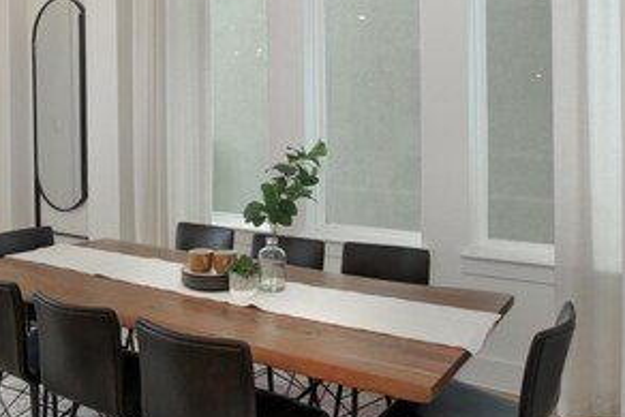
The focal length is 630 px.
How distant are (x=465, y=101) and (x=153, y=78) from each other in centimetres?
206

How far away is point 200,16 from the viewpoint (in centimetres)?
398

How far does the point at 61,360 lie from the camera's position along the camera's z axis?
2.12 meters

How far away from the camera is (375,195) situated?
3.93 metres

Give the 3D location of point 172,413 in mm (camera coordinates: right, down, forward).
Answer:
(-413, 582, 1888)

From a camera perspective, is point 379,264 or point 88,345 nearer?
point 88,345

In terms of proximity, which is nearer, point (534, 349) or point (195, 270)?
point (534, 349)

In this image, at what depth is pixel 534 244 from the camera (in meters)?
3.55

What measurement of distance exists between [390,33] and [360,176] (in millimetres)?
880

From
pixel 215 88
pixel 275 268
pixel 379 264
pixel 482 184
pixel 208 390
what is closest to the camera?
pixel 208 390

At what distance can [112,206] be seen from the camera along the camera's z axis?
440 centimetres

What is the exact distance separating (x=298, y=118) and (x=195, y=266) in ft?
5.18

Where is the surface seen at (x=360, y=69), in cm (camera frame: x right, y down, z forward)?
(28, -85, 384)

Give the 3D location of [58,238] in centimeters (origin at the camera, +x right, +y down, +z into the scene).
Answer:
(-204, 24, 493)

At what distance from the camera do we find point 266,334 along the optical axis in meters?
2.08

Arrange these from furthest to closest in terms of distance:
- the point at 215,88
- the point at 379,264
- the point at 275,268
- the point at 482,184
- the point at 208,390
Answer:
the point at 215,88
the point at 482,184
the point at 379,264
the point at 275,268
the point at 208,390

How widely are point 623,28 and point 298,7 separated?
175cm

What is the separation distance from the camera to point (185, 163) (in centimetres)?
415

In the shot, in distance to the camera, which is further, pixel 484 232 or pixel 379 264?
pixel 484 232

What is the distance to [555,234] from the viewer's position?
3.22 metres

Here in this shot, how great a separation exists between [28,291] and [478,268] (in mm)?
2246

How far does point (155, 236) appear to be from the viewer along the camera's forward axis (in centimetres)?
433

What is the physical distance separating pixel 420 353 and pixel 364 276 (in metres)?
1.01
